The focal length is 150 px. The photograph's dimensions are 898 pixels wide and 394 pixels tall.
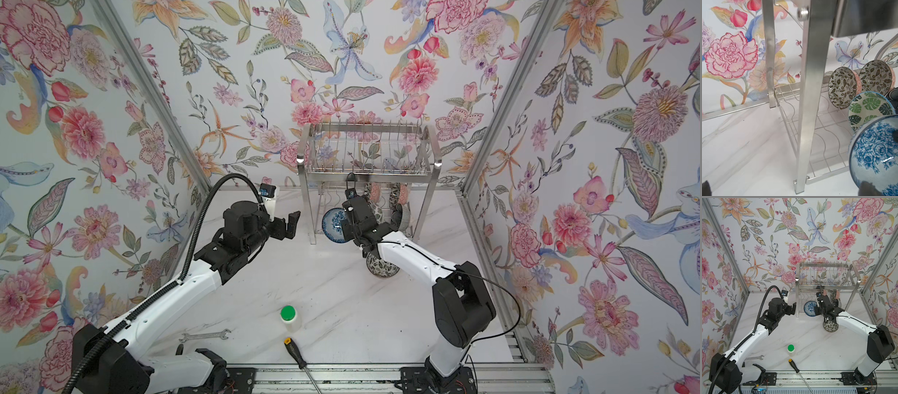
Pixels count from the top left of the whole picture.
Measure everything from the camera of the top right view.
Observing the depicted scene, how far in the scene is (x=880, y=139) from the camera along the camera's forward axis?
0.792 feet

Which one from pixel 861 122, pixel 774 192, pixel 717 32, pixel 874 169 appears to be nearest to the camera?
pixel 874 169

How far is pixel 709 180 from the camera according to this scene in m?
0.339

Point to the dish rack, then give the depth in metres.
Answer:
(805, 91), 0.146 metres

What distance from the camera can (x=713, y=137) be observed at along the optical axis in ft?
1.374

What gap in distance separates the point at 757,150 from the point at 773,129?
7.5cm

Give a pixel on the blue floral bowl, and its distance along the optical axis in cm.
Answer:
(879, 156), 24.6 cm

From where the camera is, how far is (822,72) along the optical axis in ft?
0.458

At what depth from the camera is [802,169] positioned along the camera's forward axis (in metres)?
0.259

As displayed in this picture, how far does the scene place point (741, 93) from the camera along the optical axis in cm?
52.2

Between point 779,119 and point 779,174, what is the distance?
165 millimetres

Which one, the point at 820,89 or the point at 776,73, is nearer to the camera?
the point at 820,89

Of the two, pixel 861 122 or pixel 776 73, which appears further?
pixel 776 73

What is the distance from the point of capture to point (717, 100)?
497 mm

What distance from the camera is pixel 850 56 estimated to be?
25.81 inches

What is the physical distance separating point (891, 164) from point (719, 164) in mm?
380

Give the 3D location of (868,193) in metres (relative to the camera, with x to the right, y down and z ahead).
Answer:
(0.038, 0.051, 0.087)

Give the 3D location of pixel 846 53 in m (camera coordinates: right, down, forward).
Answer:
(0.184, -0.166, 0.635)

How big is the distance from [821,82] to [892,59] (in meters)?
0.755
